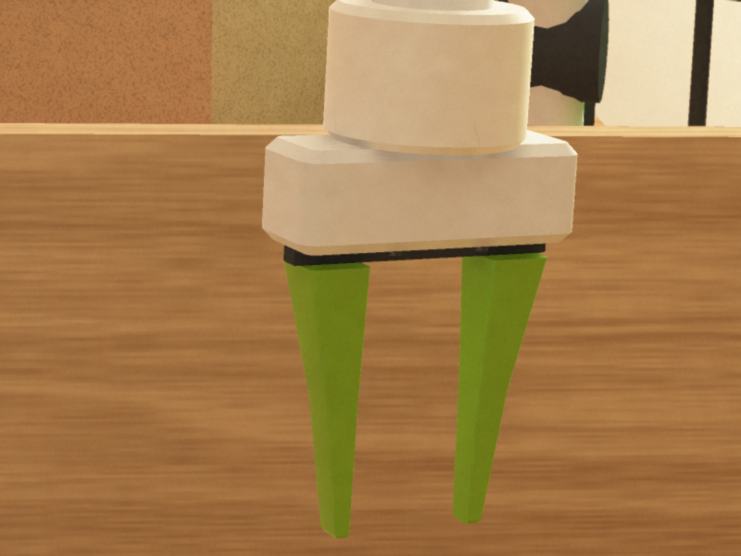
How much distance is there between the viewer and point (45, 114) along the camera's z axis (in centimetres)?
134.9

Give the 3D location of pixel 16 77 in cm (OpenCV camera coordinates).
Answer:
(-19.8, -11.2, 135.5)

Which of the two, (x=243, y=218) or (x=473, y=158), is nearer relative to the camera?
(x=473, y=158)

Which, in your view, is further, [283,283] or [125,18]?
[125,18]

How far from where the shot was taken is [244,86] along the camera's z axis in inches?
51.48

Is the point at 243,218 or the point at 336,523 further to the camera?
the point at 243,218

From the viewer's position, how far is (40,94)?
1.348 meters

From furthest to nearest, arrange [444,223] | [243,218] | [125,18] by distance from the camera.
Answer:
[125,18]
[243,218]
[444,223]

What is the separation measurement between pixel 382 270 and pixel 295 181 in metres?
0.220

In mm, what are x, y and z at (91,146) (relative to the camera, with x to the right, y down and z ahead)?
(-114, -54, 989)

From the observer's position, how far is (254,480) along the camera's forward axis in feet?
3.398

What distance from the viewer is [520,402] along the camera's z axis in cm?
103.9

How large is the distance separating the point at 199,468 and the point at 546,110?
0.978ft

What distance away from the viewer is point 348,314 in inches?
32.31

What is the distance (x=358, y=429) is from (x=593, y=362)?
0.104m

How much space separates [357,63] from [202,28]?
487 millimetres

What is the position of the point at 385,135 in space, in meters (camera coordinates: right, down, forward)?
(0.005, -0.047, 0.799)

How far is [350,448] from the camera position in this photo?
0.836m

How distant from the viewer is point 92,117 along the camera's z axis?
133.1 cm

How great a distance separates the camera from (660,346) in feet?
3.406

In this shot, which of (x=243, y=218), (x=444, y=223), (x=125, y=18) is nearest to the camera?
(x=444, y=223)

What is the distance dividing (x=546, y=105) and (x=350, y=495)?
0.422m

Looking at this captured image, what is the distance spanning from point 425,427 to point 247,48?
1.111 ft
